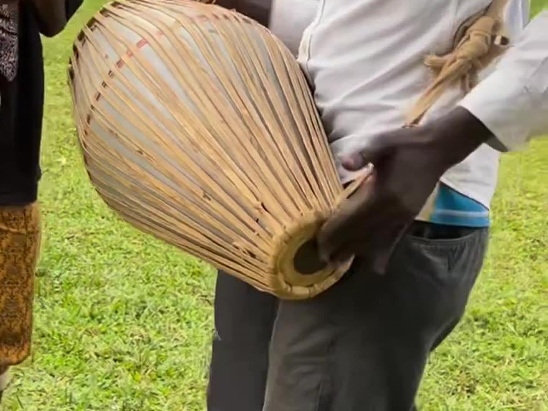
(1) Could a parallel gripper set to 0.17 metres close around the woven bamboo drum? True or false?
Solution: False
